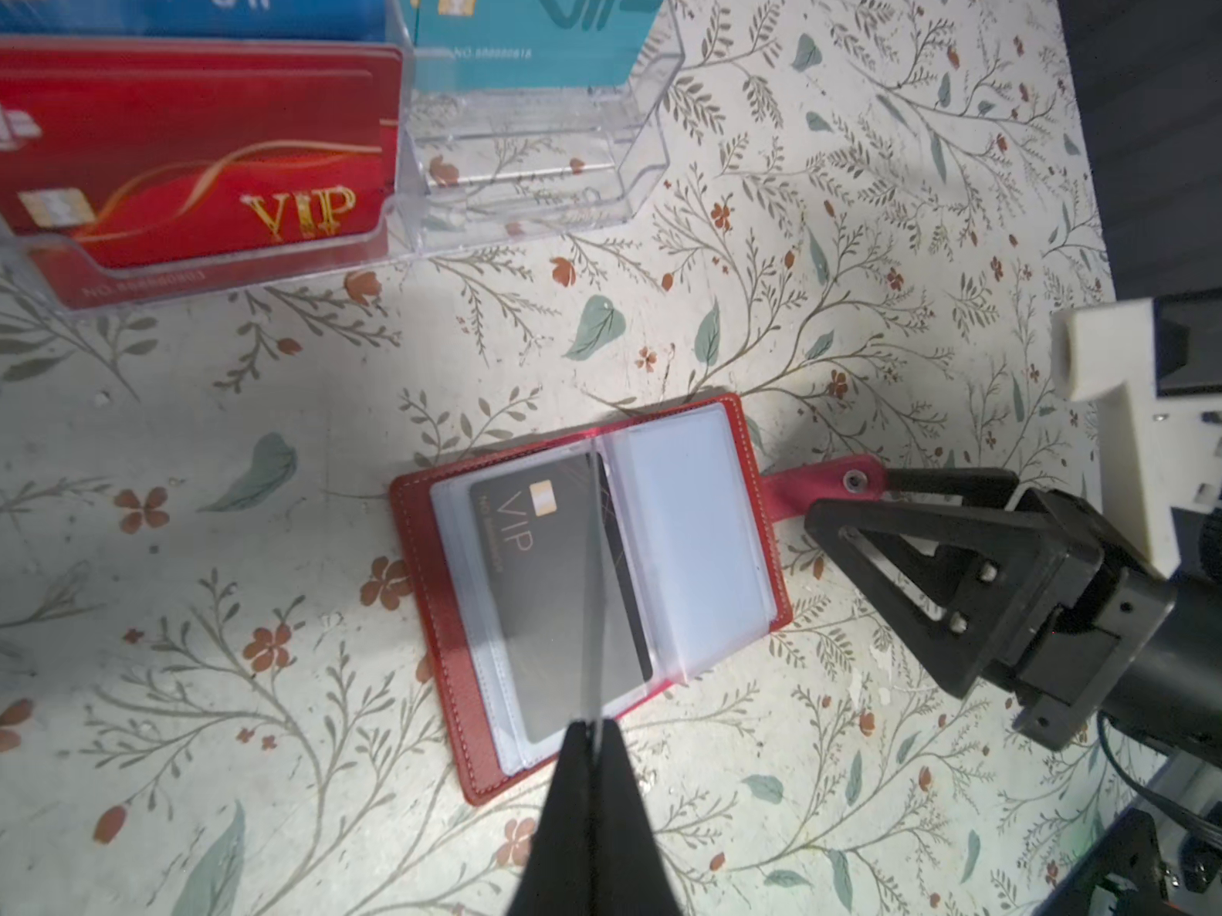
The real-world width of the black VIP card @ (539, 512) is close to two inches.
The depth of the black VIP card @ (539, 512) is seven inches.
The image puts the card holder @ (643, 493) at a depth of eight inches.
